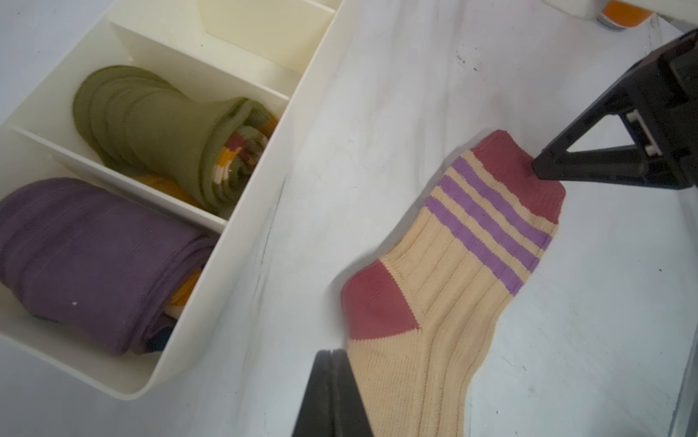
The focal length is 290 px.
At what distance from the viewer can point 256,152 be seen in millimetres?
171

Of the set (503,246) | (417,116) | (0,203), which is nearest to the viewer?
(0,203)

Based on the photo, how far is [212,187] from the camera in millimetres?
150

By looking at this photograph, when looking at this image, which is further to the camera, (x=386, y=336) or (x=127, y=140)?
(x=386, y=336)

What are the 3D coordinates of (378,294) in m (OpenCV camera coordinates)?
(0.019, 0.047, 0.198)

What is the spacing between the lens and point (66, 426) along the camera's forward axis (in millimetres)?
152

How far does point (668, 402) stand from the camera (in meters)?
0.228

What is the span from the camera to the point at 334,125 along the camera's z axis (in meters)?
0.235

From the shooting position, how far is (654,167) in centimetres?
18.0

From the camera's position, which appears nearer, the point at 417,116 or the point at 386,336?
the point at 386,336

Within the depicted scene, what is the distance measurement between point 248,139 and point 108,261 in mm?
86

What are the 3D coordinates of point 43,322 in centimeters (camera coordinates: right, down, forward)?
(-13.9, 4.4, 12.4)

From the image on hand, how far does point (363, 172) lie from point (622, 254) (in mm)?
228

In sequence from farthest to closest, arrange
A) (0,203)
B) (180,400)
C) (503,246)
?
1. (503,246)
2. (180,400)
3. (0,203)

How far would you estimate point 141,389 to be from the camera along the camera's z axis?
0.106 meters

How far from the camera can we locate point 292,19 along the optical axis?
0.194 m

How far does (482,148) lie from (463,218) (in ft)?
0.205

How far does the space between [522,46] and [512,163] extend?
147mm

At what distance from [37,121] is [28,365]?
126 millimetres

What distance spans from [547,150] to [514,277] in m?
0.093

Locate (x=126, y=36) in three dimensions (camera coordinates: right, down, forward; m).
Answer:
(-0.130, -0.099, 0.156)

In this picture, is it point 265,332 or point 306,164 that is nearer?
point 265,332

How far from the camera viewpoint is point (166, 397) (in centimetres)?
16.4
